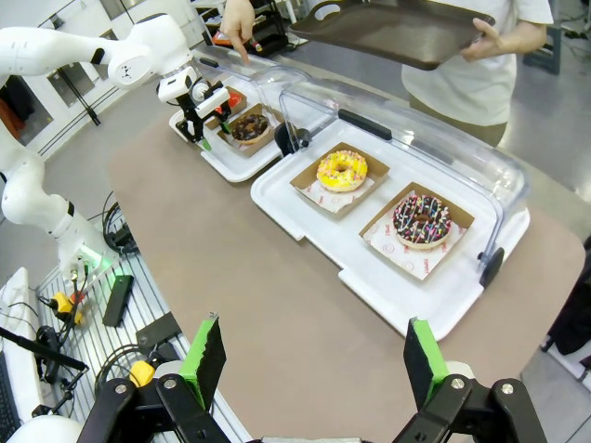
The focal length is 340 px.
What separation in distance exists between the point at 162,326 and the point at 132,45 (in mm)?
622

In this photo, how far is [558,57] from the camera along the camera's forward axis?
184.1cm

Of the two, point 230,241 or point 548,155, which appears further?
point 548,155

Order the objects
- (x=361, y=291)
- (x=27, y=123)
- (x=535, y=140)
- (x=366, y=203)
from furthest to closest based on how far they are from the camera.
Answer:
(x=27, y=123) → (x=535, y=140) → (x=366, y=203) → (x=361, y=291)

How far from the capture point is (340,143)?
658 millimetres

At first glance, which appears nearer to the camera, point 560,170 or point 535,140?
point 560,170

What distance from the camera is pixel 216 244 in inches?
25.09

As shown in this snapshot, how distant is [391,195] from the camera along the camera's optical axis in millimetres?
578

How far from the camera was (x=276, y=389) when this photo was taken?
445 mm

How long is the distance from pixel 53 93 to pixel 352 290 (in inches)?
167.43

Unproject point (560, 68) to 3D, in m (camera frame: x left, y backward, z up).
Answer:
(-2.230, -1.981, 1.308)

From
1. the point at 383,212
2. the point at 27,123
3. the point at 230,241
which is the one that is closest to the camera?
the point at 383,212

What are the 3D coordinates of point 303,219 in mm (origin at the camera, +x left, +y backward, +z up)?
(-14, -602, 3)

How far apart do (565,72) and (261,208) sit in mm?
2920

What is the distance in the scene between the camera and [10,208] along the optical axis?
2.034 ft

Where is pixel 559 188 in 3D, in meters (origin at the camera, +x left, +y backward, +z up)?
(-1.452, -1.442, 0.188)

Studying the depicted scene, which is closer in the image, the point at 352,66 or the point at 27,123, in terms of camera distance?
the point at 352,66

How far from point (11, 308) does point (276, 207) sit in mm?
993

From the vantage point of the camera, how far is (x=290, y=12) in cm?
298.5

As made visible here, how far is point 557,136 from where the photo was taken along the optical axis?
1.63 m

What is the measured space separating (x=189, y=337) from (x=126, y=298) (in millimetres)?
386

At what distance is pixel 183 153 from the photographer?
859 millimetres

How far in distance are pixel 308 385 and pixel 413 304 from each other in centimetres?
19.1
